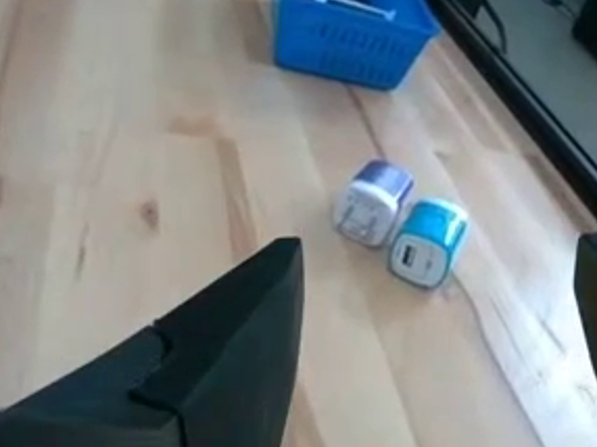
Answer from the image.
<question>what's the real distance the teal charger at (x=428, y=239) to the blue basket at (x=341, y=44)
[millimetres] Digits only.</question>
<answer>195</answer>
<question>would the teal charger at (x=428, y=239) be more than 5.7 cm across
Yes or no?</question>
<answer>No</answer>
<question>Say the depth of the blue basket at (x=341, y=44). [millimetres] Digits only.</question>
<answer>468</answer>
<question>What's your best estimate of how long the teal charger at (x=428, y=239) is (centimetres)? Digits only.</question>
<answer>4.3</answer>
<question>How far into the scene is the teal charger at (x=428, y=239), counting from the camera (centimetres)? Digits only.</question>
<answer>32.0</answer>
